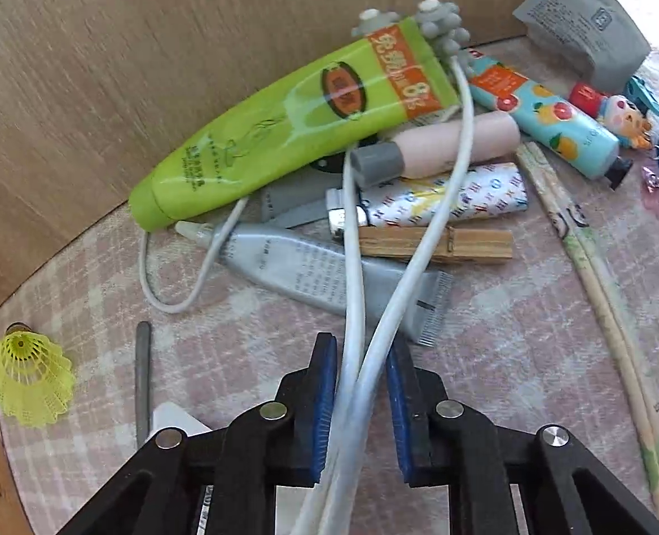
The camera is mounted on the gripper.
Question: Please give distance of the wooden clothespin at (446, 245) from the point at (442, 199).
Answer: about 0.7 inches

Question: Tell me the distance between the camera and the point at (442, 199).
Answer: about 4.5 inches

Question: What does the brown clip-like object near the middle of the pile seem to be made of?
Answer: Wood or bamboo

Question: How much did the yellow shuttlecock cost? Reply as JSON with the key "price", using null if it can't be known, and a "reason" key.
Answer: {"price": null, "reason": "The photo does not show what it cost."}

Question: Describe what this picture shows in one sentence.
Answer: A black two-fingered gripper reaches over a checked cloth scattered with squeezable tubes, a white cord, a yellow shuttlecock and other small items.

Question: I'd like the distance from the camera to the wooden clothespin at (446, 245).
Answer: about 4.8 inches

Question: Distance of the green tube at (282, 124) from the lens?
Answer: about 5.0 inches

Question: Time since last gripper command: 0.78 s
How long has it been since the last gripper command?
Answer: 0.78 s

